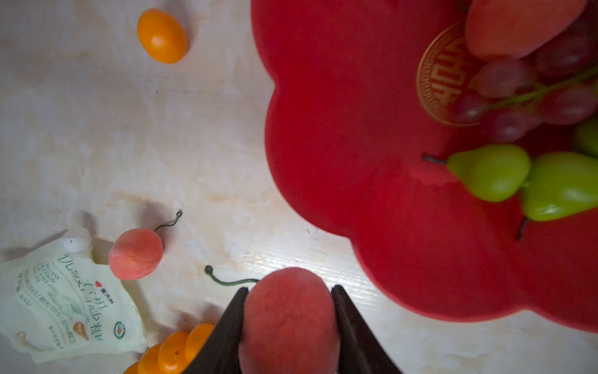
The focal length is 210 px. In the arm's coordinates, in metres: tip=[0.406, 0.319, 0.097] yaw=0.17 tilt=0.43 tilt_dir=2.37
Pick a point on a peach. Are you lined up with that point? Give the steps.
Peach: pixel (289, 339)
Spot straight below the gripper: (288, 297)
Gap right in the image ≈ 0.007 m
Gap up in the image ≈ 0.006 m (measured parallel to the ground, though from here the point appears below the landing spot)
Image right, in the arm's axes = (cos(yaw), sin(yaw)) = (cos(0.17), sin(0.17)) = (0.986, 0.169)
Image up, in the arm's axes = (-sin(yaw), cos(yaw)) = (-0.169, 0.986)
Move = gap right × image right + gap up × image up = 0.007 × (0.986, 0.169) + 0.006 × (-0.169, 0.986) = (0.006, 0.007) m
New position = tip + move = (0.406, 0.319) + (0.006, 0.007) = (0.412, 0.326) m
Length of the move = √(0.006² + 0.007²) = 0.009 m
Lined up (within 0.02 m)? 0.009 < 0.02, so yes
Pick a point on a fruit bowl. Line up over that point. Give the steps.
Fruit bowl: pixel (358, 116)
Spot straight below the gripper: (288, 297)
Gap right in the image ≈ 0.030 m
Gap up in the image ≈ 0.083 m
Image right, in the arm's axes = (cos(yaw), sin(yaw)) = (cos(0.17), sin(0.17)) = (0.986, 0.169)
Image up, in the arm's axes = (-sin(yaw), cos(yaw)) = (-0.169, 0.986)
Move = gap right × image right + gap up × image up = 0.030 × (0.986, 0.169) + 0.083 × (-0.169, 0.986) = (0.016, 0.087) m
New position = tip + move = (0.406, 0.319) + (0.016, 0.087) = (0.422, 0.406) m
Length of the move = √(0.016² + 0.087²) = 0.088 m
Lined up to begin with (within 0.02 m)? 0.088 ≥ 0.02, so no
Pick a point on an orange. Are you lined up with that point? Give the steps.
Orange: pixel (160, 33)
Spot straight below the gripper: (288, 297)
Gap right in the image ≈ -0.107 m
Gap up in the image ≈ 0.139 m
Image right, in the arm's axes = (cos(yaw), sin(yaw)) = (cos(0.17), sin(0.17)) = (0.986, 0.169)
Image up, in the arm's axes = (-sin(yaw), cos(yaw)) = (-0.169, 0.986)
Move = gap right × image right + gap up × image up = -0.107 × (0.986, 0.169) + 0.139 × (-0.169, 0.986) = (-0.129, 0.119) m
New position = tip + move = (0.406, 0.319) + (-0.129, 0.119) = (0.277, 0.438) m
Length of the move = √((-0.129)² + 0.119²) = 0.176 m
Lined up (within 0.02 m)? 0.176 ≥ 0.02, so no
